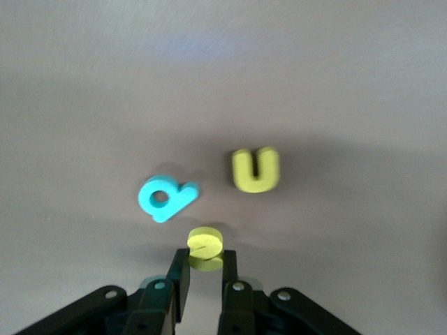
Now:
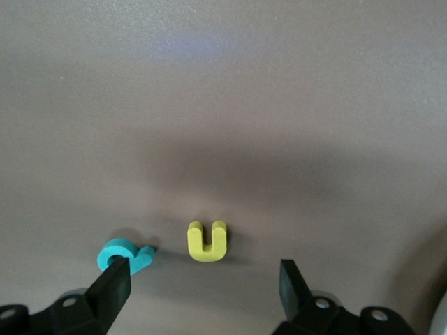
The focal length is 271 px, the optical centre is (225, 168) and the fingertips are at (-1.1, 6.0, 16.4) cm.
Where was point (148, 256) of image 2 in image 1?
[193, 190]
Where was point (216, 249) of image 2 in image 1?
[267, 177]
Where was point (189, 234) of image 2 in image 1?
[236, 161]
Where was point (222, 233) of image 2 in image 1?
[273, 156]
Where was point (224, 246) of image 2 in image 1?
[276, 172]
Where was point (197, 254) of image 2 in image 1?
[247, 184]
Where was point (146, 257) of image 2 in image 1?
[191, 191]
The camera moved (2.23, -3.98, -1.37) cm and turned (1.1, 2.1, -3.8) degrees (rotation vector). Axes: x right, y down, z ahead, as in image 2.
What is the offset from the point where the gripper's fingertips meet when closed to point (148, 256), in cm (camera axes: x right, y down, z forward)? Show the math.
In image 1: (193, 190)
Lens distortion: small
Corrected for the turn = (193, 190) rotated by (-1.1, -2.1, 3.8) degrees = (181, 193)
Disparity in y = 193 - 256 = -63 px
Pixels from centre = 193 - 168 = 25 px
Depth = (focal length * move down - pixels from centre * move ahead) / disparity = (271 * (-3.98) - 25 * (-1.37)) / (-63) = (-1078.58 - (-34.25)) / (-63) = -1044.33 / (-63) = 16.6 cm
Right of the camera = (x - centre x) * depth / focal length = (148 - 225) * 16.6 / 271 = -4.7 cm
Down from the camera = (y - centre y) * depth / focal length = (256 - 168) * 16.6 / 271 = 5.4 cm
From the fingertips = (right, down, depth) - fingertips = (-4.7, 5.4, 16.6) - (-1.1, 6.0, 16.4) = (-3.6, -0.6, 0.2) cm
Would closing now pinch that exact spot? maybe
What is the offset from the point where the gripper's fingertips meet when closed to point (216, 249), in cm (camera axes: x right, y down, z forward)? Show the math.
In image 1: (267, 177)
Lens distortion: small
Corrected for the turn = (267, 177) rotated by (-1.1, -2.1, 3.8) degrees = (256, 185)
Disparity in y = 185 - 249 = -64 px
Pixels from centre = 185 - 168 = 17 px
Depth = (focal length * move down - pixels from centre * move ahead) / disparity = (271 * (-3.98) - 17 * (-1.37)) / (-64) = (-1078.58 - (-23.29)) / (-64) = -1055.29 / (-64) = 16.5 cm
Right of the camera = (x - centre x) * depth / focal length = (216 - 225) * 16.5 / 271 = -0.5 cm
Down from the camera = (y - centre y) * depth / focal length = (249 - 168) * 16.5 / 271 = 4.9 cm
From the fingertips = (right, down, depth) - fingertips = (-0.5, 4.9, 16.5) - (-1.1, 6.0, 16.4) = (0.6, -1.1, 0.1) cm
Would closing now pinch that exact spot? yes
